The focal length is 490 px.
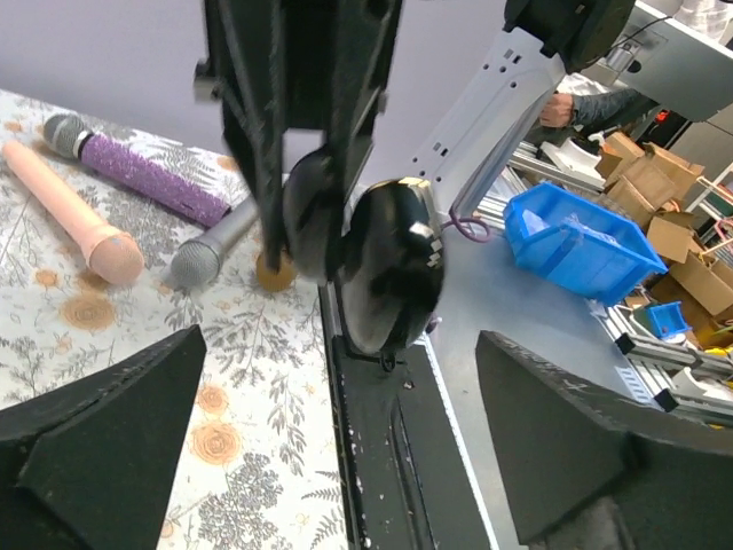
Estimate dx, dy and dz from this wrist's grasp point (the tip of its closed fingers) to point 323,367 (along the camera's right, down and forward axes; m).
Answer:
(-0.036, 0.076, 0.363)

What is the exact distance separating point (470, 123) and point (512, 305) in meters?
0.366

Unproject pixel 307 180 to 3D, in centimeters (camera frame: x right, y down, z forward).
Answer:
(-1.6, -2.5, 13.2)

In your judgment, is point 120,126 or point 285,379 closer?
point 285,379

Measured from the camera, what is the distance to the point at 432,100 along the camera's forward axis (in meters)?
0.800

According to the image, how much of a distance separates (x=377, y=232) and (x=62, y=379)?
0.371m

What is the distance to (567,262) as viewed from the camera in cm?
85.8

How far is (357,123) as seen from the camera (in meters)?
0.155

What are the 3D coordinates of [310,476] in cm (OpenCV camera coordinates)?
(-4.7, 17.0, 41.3)

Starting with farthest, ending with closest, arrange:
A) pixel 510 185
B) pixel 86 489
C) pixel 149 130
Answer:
pixel 510 185 > pixel 149 130 > pixel 86 489

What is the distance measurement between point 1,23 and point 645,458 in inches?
32.91

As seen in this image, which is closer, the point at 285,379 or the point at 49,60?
the point at 285,379

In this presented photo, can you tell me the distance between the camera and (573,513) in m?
0.088

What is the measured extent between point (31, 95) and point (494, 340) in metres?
0.798

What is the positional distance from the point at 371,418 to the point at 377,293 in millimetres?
389

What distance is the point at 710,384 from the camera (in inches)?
33.62

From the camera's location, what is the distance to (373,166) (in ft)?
2.828

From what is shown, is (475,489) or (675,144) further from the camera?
(675,144)

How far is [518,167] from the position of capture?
4.493 ft

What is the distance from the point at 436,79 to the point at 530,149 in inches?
31.06

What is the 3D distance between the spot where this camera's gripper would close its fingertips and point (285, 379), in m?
0.348

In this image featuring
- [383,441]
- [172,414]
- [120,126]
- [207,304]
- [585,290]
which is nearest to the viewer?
[172,414]

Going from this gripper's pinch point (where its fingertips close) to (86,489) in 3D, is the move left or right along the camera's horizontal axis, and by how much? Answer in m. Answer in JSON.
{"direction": "left", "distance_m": 0.039}

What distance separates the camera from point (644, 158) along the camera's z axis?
3.276 metres

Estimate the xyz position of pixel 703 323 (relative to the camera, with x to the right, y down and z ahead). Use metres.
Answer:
(2.116, 0.306, 3.161)

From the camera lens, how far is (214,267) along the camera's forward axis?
50.6 cm

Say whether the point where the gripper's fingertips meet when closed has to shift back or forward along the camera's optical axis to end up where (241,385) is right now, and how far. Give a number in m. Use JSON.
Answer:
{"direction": "forward", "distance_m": 0.303}
